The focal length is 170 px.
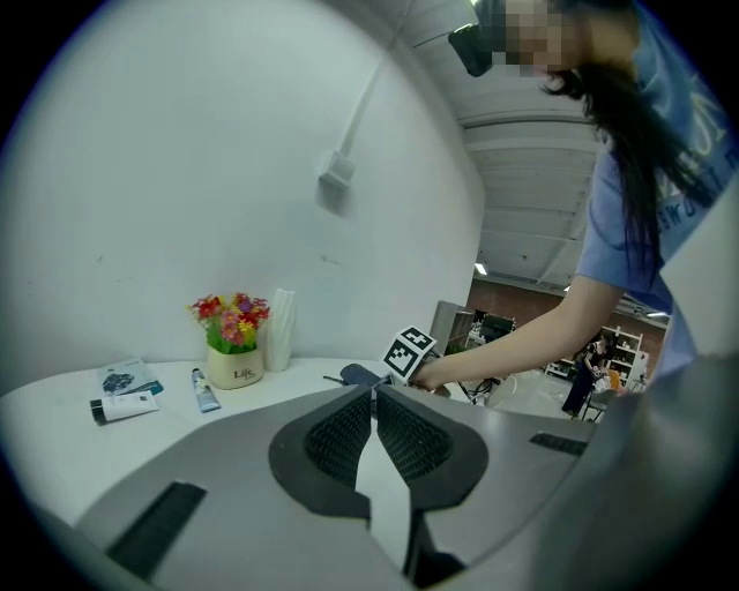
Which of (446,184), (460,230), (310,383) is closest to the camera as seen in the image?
(310,383)

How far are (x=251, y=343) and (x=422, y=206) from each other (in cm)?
91.7

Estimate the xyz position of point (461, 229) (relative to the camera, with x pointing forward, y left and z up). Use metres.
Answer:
(1.286, -0.731, 0.574)

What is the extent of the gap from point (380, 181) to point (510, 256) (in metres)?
4.064

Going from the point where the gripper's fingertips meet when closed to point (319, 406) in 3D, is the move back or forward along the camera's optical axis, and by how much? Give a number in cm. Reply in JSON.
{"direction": "back", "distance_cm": 3.2}

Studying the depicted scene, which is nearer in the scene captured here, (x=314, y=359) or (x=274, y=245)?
(x=274, y=245)

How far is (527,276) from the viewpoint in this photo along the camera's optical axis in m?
3.863

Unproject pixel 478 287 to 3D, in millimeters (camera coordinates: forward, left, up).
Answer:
(4490, -3013, 310)

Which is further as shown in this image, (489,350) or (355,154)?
(355,154)

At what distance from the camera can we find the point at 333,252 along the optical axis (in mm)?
531

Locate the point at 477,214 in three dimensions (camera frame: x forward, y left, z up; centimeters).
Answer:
(156.8, -110.8, 89.4)

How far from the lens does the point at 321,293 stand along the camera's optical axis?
1.760 feet

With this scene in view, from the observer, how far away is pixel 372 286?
0.695 m

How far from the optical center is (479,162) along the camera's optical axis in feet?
4.443

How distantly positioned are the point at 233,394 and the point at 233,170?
0.490 metres

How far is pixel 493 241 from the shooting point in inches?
115.30

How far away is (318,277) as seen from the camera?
51.6cm

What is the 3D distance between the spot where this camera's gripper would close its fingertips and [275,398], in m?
0.331

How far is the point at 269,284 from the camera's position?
0.415m

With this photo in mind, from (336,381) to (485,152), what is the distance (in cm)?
217.4

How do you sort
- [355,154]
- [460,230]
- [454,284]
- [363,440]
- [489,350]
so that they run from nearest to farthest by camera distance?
1. [363,440]
2. [489,350]
3. [355,154]
4. [460,230]
5. [454,284]

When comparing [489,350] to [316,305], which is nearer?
[489,350]

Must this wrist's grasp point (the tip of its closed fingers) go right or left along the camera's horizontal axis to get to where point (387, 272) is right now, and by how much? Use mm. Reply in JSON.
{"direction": "right", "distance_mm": 58}

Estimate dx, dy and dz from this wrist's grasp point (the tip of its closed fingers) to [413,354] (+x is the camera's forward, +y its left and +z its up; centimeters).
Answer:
(17.9, -6.4, -4.3)

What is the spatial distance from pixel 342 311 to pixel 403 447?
551mm

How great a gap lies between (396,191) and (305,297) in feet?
1.867

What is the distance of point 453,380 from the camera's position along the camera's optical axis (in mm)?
276
